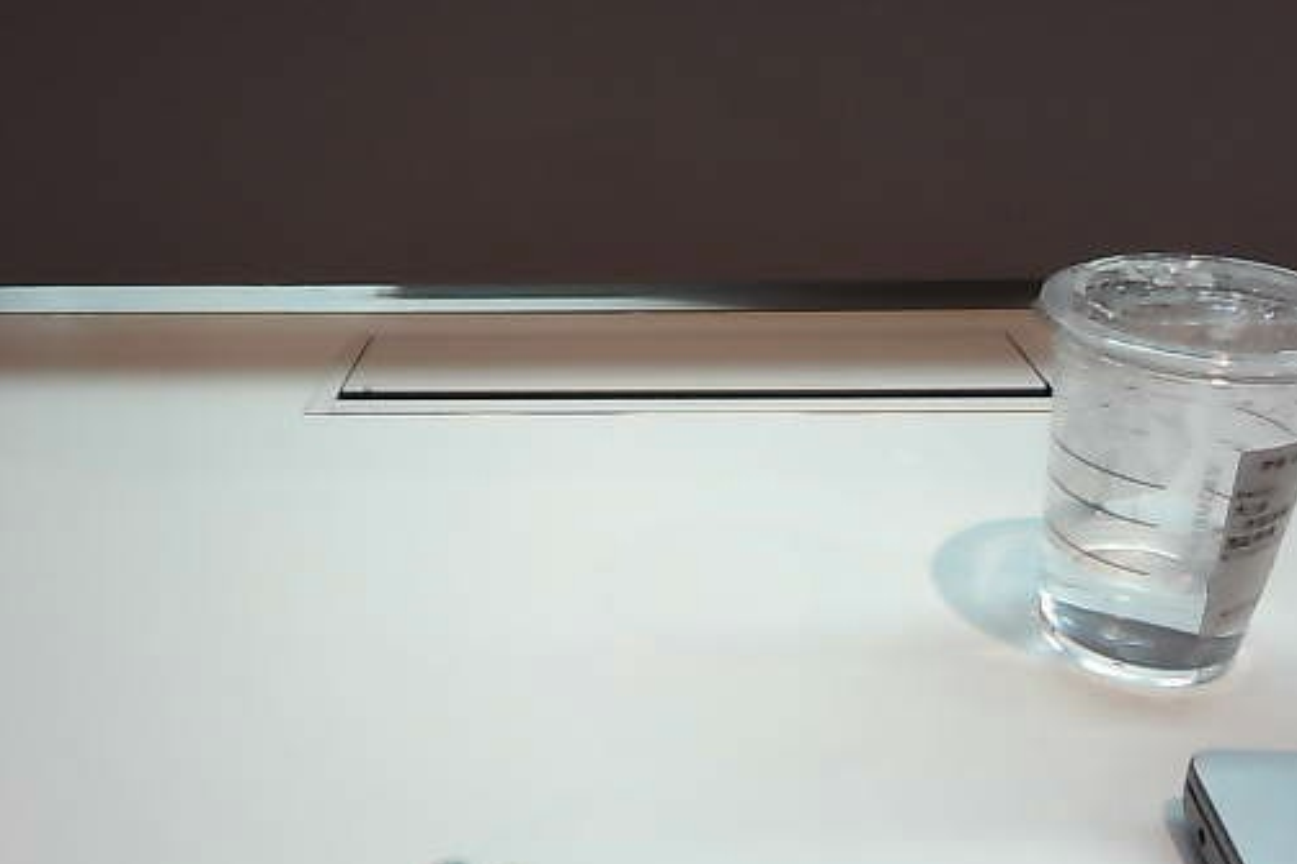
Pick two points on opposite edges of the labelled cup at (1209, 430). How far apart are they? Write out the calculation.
True span ≈ 14.2 cm
Endpoints: (1209, 256), (1209, 679)
Span in the image = 679 − 256 = 423 px
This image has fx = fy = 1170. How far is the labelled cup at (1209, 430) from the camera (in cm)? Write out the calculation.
Distance from the camera = focal length × true span ÷ span in the image = 1170 × 14.2 ÷ 423 = 39.3 cm
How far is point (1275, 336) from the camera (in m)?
0.350
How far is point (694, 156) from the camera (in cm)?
70.3
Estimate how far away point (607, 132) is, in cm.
69.9
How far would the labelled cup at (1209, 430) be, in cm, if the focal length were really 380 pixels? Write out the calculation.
Distance from the camera = focal length × true span ÷ span in the image = 380 × 14.2 ÷ 423 = 12.8 cm
